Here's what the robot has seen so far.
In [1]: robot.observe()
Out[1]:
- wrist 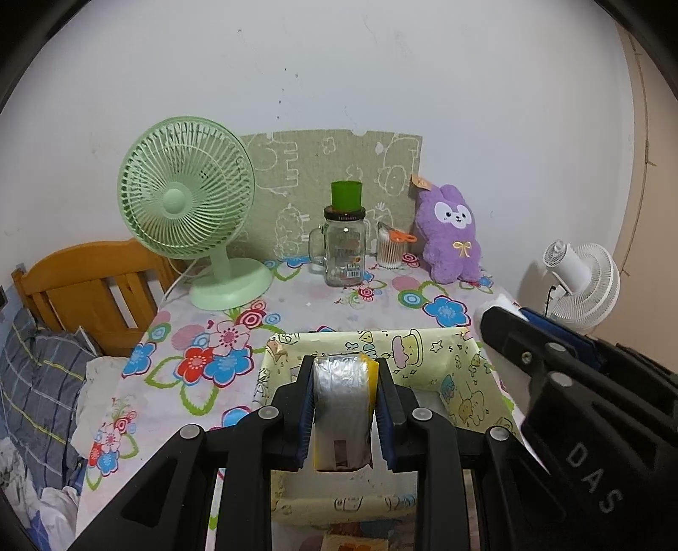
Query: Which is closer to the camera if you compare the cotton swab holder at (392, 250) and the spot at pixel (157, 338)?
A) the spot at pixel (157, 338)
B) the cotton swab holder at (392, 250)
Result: A) the spot at pixel (157, 338)
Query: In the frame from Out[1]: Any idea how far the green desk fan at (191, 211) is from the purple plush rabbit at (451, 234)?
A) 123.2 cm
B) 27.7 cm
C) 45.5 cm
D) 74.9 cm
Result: C) 45.5 cm
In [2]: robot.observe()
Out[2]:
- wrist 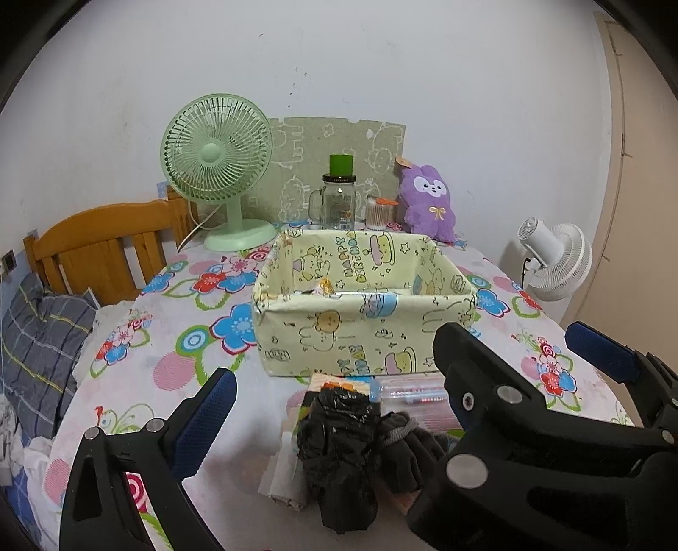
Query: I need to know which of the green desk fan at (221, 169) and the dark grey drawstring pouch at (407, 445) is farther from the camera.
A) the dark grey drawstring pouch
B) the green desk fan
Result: B) the green desk fan
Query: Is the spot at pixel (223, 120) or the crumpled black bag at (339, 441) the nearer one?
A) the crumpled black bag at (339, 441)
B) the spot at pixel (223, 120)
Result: A) the crumpled black bag at (339, 441)
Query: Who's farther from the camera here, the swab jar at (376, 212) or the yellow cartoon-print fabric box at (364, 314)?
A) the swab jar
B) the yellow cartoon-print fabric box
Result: A) the swab jar
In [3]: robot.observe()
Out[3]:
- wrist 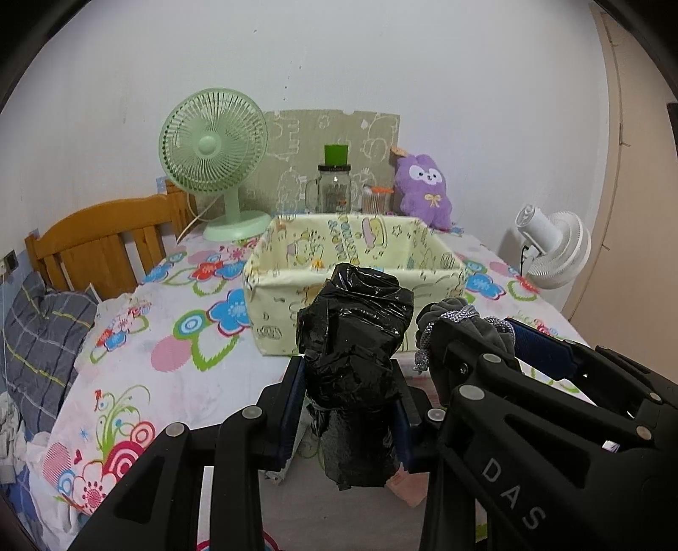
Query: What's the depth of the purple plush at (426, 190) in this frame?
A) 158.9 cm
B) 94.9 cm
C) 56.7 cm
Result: C) 56.7 cm
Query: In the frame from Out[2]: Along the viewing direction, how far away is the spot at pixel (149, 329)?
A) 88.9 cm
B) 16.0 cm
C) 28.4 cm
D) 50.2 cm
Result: C) 28.4 cm
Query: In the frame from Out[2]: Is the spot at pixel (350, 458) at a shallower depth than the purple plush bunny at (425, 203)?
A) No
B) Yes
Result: B) Yes
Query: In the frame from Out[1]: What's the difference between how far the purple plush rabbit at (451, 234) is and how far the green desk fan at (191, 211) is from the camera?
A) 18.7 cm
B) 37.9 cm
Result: A) 18.7 cm
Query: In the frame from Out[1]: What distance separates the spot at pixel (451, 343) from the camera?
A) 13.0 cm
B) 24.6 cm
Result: B) 24.6 cm
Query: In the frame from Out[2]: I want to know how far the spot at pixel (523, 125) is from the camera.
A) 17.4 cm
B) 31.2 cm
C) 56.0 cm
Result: C) 56.0 cm
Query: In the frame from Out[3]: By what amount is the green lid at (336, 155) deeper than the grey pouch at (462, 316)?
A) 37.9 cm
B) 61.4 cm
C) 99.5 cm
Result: A) 37.9 cm
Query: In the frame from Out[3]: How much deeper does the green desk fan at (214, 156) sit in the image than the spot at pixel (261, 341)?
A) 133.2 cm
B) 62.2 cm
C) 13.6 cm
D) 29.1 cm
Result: C) 13.6 cm
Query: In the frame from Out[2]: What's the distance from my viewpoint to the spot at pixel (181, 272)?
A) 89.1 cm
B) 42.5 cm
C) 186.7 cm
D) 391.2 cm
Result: B) 42.5 cm
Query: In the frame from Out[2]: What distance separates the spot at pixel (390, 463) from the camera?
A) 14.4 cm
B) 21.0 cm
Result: A) 14.4 cm
